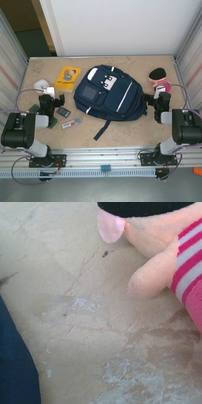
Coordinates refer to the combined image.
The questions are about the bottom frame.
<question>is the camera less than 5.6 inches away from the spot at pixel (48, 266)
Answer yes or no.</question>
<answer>no</answer>
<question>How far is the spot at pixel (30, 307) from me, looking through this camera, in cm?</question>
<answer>about 19.1 centimetres</answer>
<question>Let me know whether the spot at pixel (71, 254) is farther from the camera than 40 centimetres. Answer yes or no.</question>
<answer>no</answer>
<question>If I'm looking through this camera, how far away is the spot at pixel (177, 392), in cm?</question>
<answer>about 14.5 centimetres</answer>
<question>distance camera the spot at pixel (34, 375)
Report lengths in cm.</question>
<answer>about 15.0 centimetres</answer>
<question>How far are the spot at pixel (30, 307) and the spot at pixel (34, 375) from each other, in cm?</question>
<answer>about 5.9 centimetres</answer>
